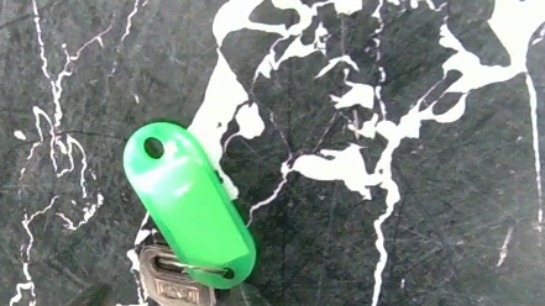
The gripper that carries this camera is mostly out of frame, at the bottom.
The green tag at x=171, y=175 closer than 7 cm to the fingertips? Answer yes or no. yes
The metal key at x=185, y=299 closer than 2.2 cm to the fingertips? Answer yes or no. yes
